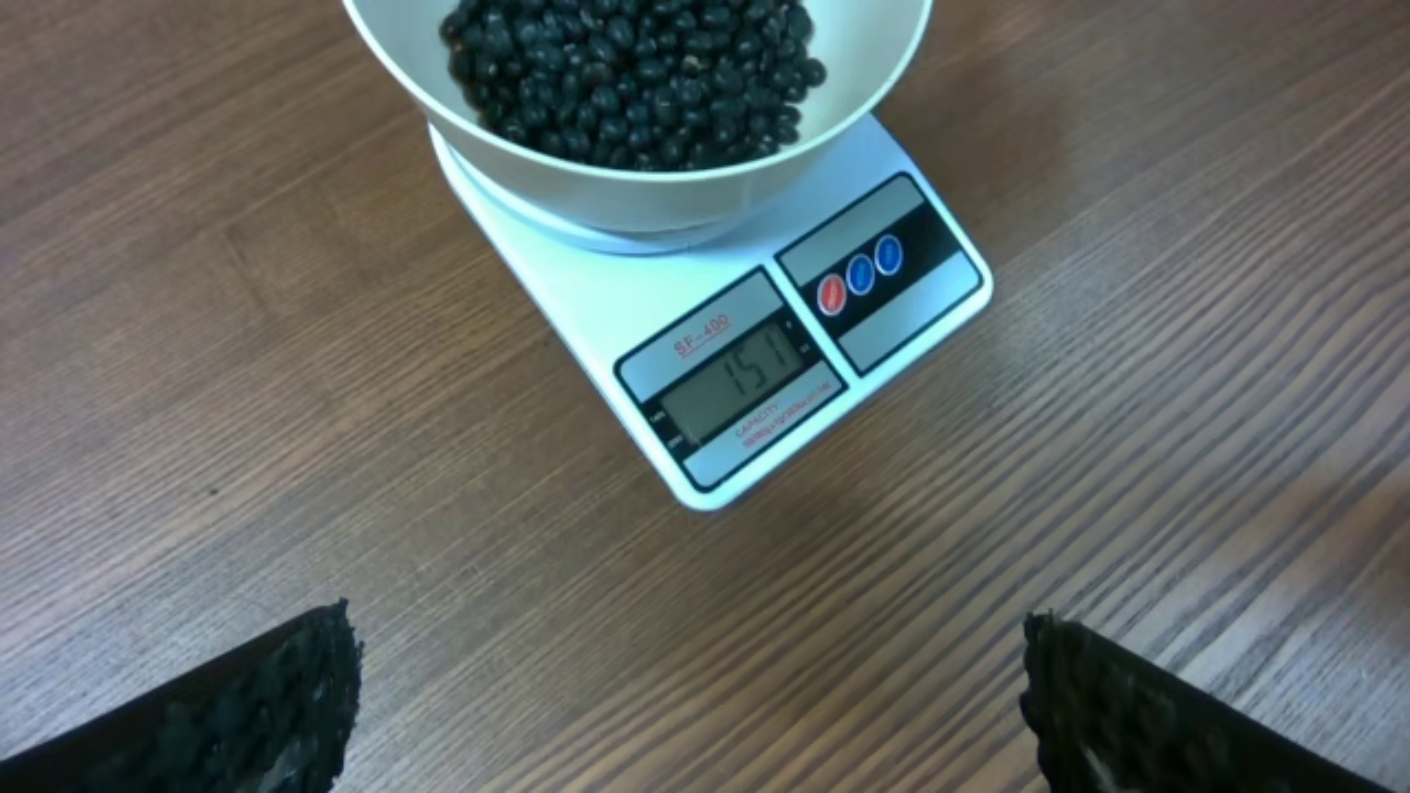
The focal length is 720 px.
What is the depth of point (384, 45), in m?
0.179
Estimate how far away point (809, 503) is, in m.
0.265
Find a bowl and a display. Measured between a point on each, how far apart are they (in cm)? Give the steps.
Bowl: at (624, 201), depth ≈ 18.7 cm
Display: at (761, 362), depth ≈ 25.5 cm
Difference across the image ≈ 5.6 cm
Depth difference = 25.5 − 18.7 = 6.8 cm
Total distance = √(difference across the image² + depth difference²) = √(5.6² + 6.8²) = 8.8 cm
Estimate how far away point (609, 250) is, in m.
0.248
